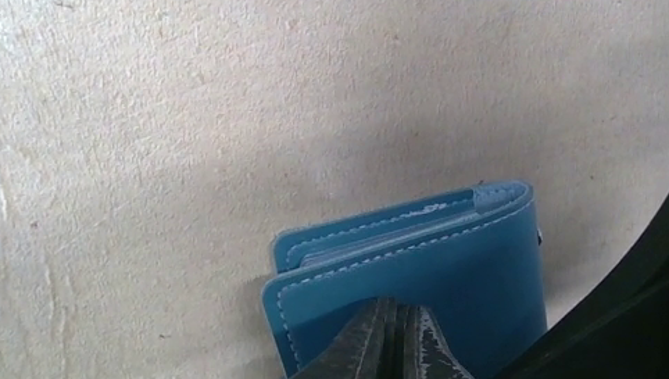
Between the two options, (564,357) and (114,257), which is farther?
(114,257)

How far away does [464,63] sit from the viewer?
0.160 metres

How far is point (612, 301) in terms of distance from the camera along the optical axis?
122 mm

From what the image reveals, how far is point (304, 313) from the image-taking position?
14.1cm

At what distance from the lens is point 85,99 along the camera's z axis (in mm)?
139

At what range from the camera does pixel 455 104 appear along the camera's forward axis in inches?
6.40

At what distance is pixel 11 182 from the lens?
0.140 m

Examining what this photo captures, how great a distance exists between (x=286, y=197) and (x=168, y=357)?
0.168ft

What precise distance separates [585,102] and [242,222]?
0.106m

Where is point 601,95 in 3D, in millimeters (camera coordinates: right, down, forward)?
(82, -29, 174)

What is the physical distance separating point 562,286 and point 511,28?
87 millimetres

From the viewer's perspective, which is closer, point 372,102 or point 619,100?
point 372,102

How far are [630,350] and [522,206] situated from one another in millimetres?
50

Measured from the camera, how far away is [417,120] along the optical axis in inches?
6.33

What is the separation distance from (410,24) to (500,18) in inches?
1.04

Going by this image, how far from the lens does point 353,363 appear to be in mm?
99

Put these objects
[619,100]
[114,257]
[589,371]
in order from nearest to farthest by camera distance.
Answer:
[589,371], [114,257], [619,100]

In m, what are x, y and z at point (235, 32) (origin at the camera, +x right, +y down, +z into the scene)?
(-0.022, -0.036, 0.143)

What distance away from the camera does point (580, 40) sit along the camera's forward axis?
167 mm

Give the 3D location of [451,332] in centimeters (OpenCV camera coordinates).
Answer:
(3.2, 3.8, 15.7)

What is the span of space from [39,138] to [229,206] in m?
0.042

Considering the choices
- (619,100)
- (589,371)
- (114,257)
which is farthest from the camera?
(619,100)

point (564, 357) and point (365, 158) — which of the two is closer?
point (564, 357)
